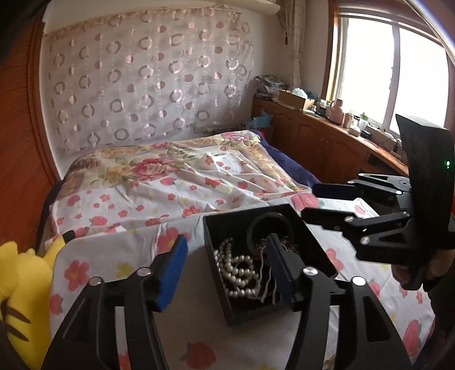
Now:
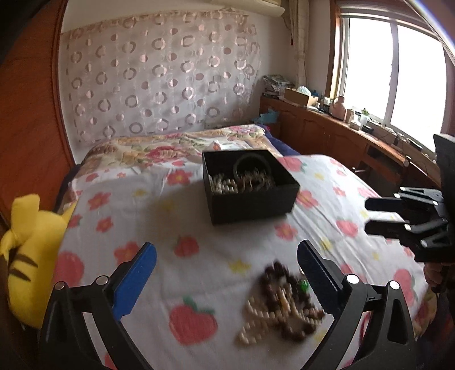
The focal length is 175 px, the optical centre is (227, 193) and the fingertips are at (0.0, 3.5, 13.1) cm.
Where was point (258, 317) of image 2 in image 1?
out of view
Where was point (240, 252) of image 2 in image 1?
[264, 355]
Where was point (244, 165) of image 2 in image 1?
[260, 226]
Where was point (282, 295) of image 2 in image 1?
out of view
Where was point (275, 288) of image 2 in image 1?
out of view
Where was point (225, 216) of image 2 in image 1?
[243, 315]
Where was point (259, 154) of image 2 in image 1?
[279, 212]
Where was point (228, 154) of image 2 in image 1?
[238, 215]
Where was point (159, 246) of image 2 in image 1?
[167, 355]
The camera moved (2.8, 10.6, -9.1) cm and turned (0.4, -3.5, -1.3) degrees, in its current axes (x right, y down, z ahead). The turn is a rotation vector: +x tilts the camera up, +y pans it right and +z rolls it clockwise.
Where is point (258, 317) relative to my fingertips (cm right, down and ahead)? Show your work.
Same point in image 1: out of view, so can't triangulate
Depth by eye: about 14.7 cm
Right of the camera: about 3.2 cm
Down from the camera: about 12.8 cm
From the fingertips = (right, down, depth) - fingertips = (3.2, 12.8, 14.7) - (0.0, 3.5, 13.1) = (3.2, 9.3, 1.6) cm
Would the fingertips close on that exact spot? no
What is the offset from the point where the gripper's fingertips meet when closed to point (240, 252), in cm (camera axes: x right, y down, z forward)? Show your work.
Same point in image 1: (264, 355)
Lens distortion: too large to triangulate
Depth by eye: about 21.5 cm
Right of the camera: about 1.6 cm
Down from the camera: about 7.5 cm
From the fingertips = (right, down, depth) - fingertips = (1.6, 7.5, 21.5) - (0.0, 3.5, 13.1) = (1.6, 4.0, 8.4) cm
Would the fingertips close on that exact spot? no
